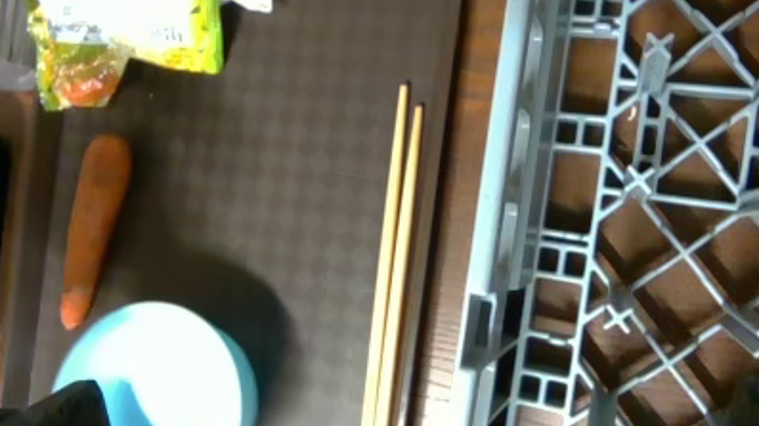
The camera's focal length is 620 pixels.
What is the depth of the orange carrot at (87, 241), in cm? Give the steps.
Physical span: about 13.4 cm
Edges: (66, 326), (114, 135)
Span in the image = sqrt((114 - 66)^2 + (326 - 135)^2) = 197 px
Depth = focal length * physical span / span in the image = 620 * 13.4 / 197 = 42.2 cm
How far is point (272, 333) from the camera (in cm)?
38.2
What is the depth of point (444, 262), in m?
0.350
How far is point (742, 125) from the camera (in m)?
0.299
